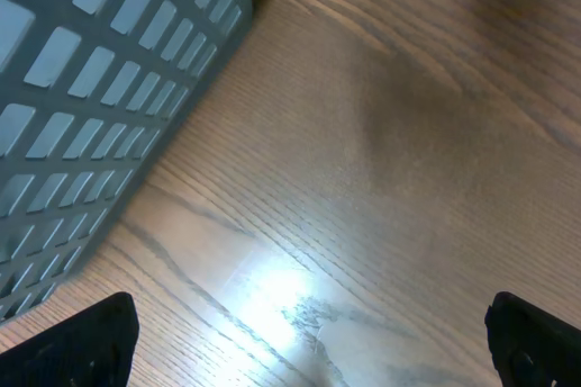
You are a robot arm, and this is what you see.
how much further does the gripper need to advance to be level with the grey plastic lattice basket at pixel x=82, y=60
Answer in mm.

Still 97 millimeters.

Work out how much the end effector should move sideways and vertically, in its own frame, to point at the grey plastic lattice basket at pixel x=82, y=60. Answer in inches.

Go 4 inches left and 2 inches up.

